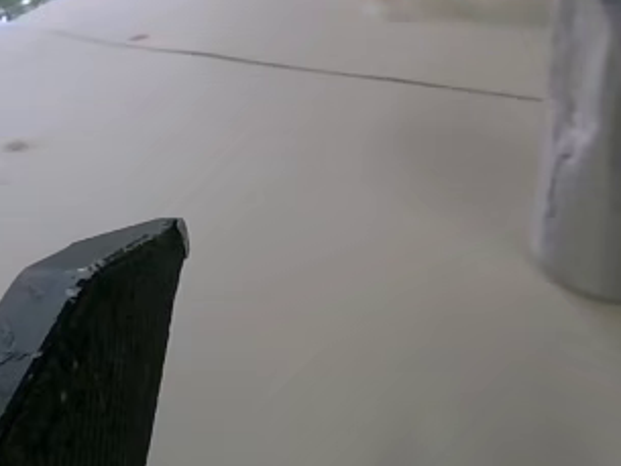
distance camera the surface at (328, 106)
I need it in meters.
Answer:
The depth of the surface at (328, 106) is 0.306m.
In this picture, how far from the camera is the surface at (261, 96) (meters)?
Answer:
The z-distance from the camera to the surface at (261, 96) is 0.316m.
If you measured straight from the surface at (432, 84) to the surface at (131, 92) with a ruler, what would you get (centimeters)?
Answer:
Taking depth into account, the surface at (432, 84) and the surface at (131, 92) are 12.0cm apart.
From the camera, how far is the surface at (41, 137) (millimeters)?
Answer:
Seen from the camera, the surface at (41, 137) lies at a depth of 298mm.
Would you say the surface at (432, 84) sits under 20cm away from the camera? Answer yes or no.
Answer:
No
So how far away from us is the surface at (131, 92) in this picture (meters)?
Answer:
Relative to the camera, the surface at (131, 92) sits at a depth of 0.325m.
